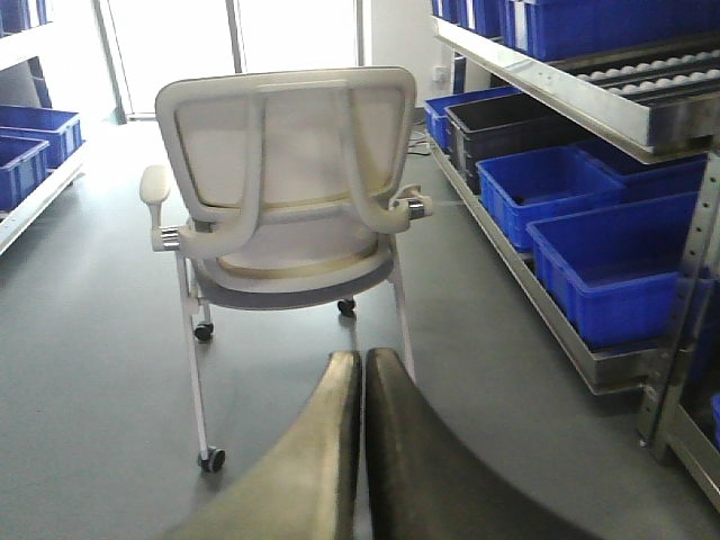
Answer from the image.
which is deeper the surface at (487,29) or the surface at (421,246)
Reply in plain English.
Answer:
When the surface at (487,29) and the surface at (421,246) are compared by camera distance, the farther is the surface at (421,246).
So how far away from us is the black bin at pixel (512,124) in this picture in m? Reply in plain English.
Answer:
The black bin at pixel (512,124) sits 1.96 m from the camera.
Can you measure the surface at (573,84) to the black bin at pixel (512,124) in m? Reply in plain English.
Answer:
As the crow flies, the surface at (573,84) to the black bin at pixel (512,124) is 0.71 m.
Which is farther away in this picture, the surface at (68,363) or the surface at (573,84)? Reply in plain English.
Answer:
Checking the surface at (68,363) against the surface at (573,84), the farther from the camera turns out to be the surface at (68,363).
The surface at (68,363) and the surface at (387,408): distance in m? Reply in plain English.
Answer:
The straight-line distance between the surface at (68,363) and the surface at (387,408) is 1.79 m.
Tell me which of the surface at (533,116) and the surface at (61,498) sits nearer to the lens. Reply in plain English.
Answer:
Looking at the surface at (533,116) and the surface at (61,498), what sits nearer the lens is the surface at (61,498).
